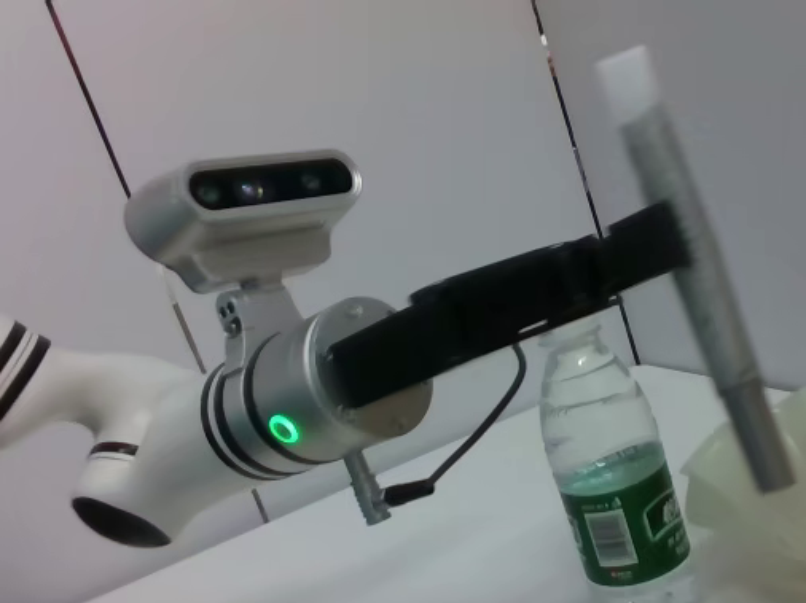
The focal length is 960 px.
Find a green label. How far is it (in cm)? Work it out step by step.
Position in the image: (628, 532)
Opposite edges: (577, 545), (681, 516)
Size in the image = sqrt((681 - 577)**2 + (545 - 516)**2) = 108 px
True size ~ 5.7 cm
Depth = focal length * true size / size in the image = 960 * 5.7 / 108 = 50.7 cm
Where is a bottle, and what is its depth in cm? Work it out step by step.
Position in the image: (599, 430)
Opposite edges: (560, 492), (665, 458)
Size in the image = sqrt((665 - 560)**2 + (492 - 458)**2) = 110 px
True size ~ 5.7 cm
Depth = focal length * true size / size in the image = 960 * 5.7 / 110 = 49.7 cm
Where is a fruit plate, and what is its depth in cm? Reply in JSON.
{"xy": [766, 544], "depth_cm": 46.1}
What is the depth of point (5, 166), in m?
0.769
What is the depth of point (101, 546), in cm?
83.9
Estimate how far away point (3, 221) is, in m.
0.774
